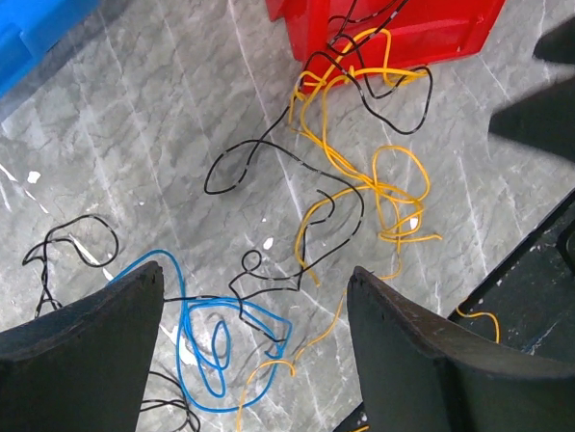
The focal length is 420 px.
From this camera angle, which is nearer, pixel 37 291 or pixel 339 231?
pixel 37 291

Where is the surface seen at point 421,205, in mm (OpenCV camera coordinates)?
(94, -7, 297)

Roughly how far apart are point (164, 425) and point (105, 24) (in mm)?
246

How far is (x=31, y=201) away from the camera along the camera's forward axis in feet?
0.753

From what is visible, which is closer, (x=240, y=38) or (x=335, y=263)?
(x=240, y=38)

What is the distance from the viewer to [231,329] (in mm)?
267

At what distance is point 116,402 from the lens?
0.331 ft

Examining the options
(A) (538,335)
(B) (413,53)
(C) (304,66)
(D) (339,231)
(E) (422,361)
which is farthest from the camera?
(A) (538,335)

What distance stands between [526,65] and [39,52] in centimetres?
32.0

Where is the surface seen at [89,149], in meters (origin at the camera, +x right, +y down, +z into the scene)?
(-0.115, -0.038, 0.236)

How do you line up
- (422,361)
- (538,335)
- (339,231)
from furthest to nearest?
(538,335) → (339,231) → (422,361)

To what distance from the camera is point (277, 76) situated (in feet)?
0.862

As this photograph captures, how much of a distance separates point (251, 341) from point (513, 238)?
21.2 cm

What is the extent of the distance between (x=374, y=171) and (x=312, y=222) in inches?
2.17

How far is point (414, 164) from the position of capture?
11.55 inches

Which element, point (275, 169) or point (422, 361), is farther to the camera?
point (275, 169)

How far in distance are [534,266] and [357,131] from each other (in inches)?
7.07

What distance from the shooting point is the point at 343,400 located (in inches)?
11.53

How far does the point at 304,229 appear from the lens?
0.275 metres

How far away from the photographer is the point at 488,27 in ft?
0.825

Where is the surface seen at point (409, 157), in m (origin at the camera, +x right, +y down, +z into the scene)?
(0.084, -0.040, 0.292)

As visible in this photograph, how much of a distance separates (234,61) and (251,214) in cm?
9.5

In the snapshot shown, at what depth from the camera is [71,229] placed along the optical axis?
236 mm
